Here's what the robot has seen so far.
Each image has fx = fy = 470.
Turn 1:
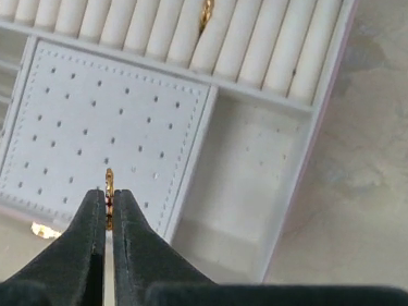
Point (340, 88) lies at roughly 32.7 cm from the camera.
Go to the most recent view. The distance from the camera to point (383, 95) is 32.6 cm.
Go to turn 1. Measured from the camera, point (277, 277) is 33.0 cm away.
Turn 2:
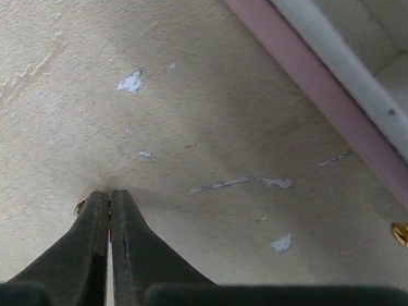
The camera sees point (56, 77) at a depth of 13.6 cm.
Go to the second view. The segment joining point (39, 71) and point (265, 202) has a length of 8.1 cm.
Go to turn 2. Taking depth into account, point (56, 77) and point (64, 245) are 6.1 cm apart.
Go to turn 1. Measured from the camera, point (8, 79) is 27.1 cm away.
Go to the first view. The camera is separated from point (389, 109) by 32.6 cm.
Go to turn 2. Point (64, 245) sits 9.4 cm from the camera.
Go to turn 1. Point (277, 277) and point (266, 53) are 15.3 cm apart.
